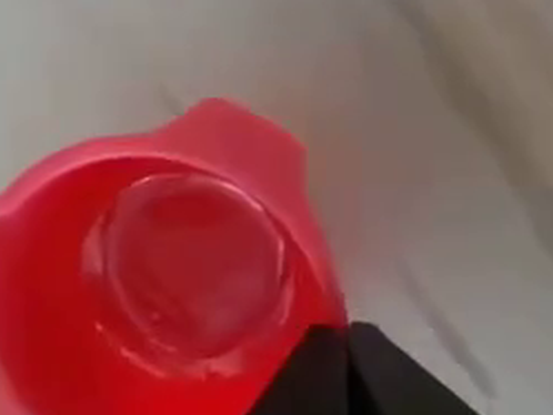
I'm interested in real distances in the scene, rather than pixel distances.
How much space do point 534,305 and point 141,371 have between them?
73 mm

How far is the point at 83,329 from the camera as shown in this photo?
0.400 ft

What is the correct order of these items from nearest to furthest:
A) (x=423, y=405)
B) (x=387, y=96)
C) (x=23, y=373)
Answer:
1. (x=423, y=405)
2. (x=23, y=373)
3. (x=387, y=96)

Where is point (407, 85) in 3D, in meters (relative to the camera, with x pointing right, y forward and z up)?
(0.024, 0.132, 0.022)

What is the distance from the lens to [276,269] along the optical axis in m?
0.126

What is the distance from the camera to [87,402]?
11.5 centimetres

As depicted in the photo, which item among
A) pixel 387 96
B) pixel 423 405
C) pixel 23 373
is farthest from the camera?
pixel 387 96

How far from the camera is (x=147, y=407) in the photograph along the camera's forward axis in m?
0.120

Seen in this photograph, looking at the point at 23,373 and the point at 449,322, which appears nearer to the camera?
the point at 23,373

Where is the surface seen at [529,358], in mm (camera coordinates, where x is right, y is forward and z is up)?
(48, 137, -29)

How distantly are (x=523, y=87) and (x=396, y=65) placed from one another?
22mm

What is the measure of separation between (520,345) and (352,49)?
6.4 cm

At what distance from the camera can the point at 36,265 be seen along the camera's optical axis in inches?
4.51

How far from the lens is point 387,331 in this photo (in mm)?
141

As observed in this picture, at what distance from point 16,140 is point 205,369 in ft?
0.206

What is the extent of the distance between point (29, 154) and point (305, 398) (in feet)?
0.307

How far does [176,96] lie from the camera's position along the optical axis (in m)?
0.140

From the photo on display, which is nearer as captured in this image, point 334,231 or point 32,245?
point 32,245

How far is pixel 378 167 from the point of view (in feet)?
0.446

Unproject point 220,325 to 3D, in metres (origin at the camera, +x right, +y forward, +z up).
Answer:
(-0.010, 0.128, -0.021)

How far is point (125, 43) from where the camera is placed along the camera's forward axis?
0.140 meters

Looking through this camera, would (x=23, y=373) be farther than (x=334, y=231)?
No

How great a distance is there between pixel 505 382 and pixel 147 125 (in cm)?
8.5
